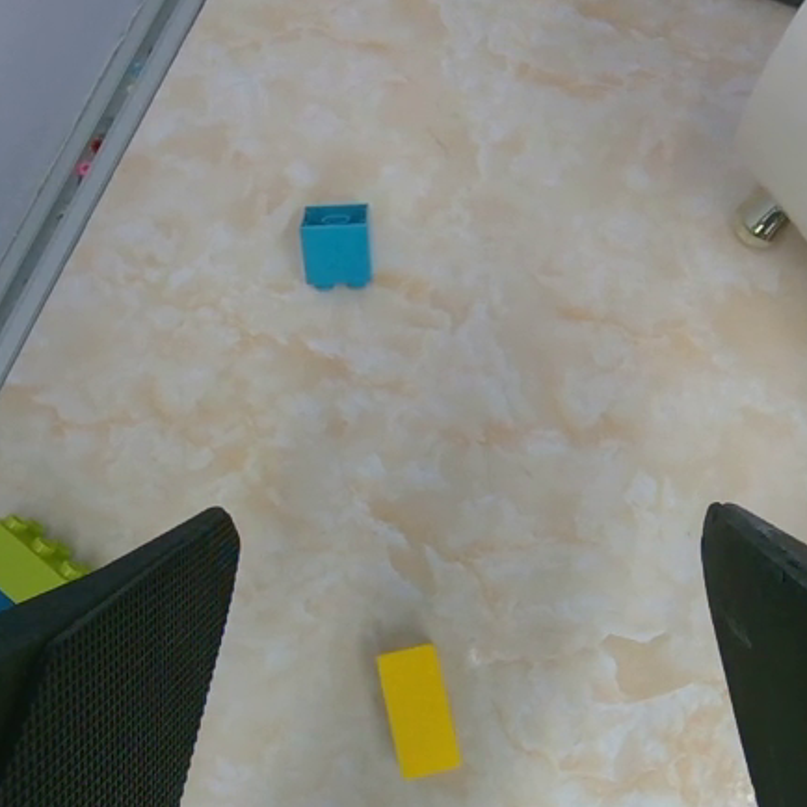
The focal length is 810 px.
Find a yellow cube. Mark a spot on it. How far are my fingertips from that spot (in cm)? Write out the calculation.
Where the fingertips would meet: at (468, 525), depth ≈ 14.9 cm
Yellow cube: at (408, 666), depth ≈ 33.2 cm
Ahead = object depth - fingertip depth = 33.2 - 14.9 = 18.3 cm
Right of the fingertips ≈ -2.5 cm
Down from the fingertips ≈ 8.2 cm
Distance = √(ahead² + right² + down²) = √(18.3² + (-2.5)² + 8.2²) = 20.2 cm
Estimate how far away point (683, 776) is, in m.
0.350
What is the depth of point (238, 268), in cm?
39.5
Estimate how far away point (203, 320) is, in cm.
38.8
